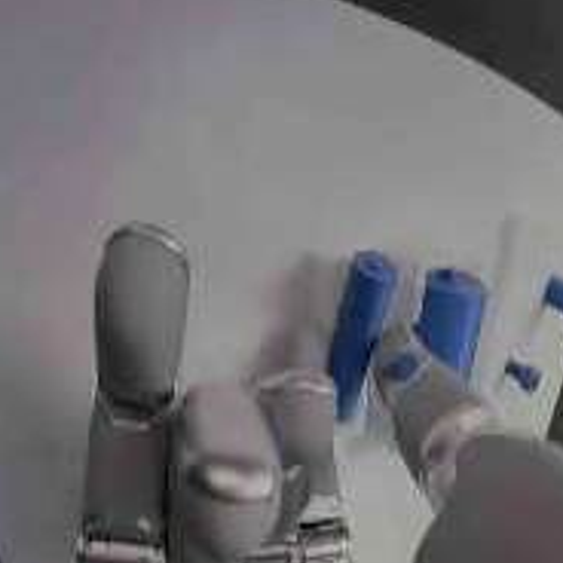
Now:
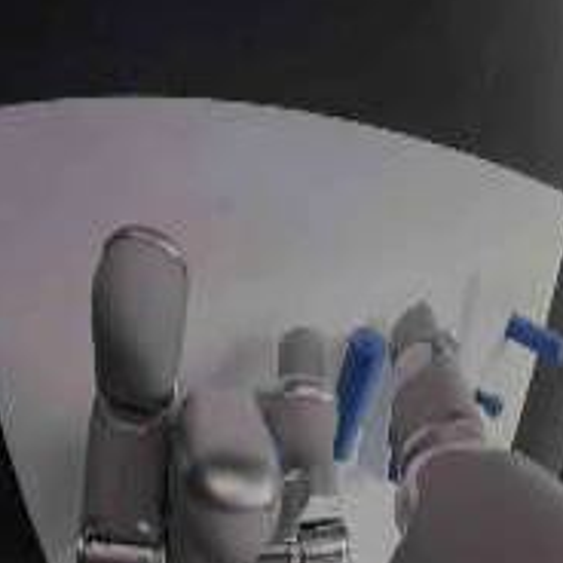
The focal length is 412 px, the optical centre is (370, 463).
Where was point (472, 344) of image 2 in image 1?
[506, 307]
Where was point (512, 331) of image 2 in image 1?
[551, 296]
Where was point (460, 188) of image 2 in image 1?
[492, 115]
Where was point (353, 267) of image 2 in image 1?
[361, 186]
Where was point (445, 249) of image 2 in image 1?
[474, 184]
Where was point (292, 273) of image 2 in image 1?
[282, 182]
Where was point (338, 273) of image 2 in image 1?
[341, 190]
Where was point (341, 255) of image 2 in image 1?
[345, 168]
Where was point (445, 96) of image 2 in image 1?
[472, 6]
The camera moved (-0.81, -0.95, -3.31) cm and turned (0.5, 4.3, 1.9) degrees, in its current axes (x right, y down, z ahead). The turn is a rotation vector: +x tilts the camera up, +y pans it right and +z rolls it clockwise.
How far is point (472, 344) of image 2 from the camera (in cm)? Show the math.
In image 1: (506, 307)
Lens distortion: too large to triangulate
Depth by eye ≈ 24.9 cm
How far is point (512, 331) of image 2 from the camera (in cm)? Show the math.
In image 1: (551, 296)
Lens distortion: too large to triangulate
Depth by eye ≈ 26.8 cm
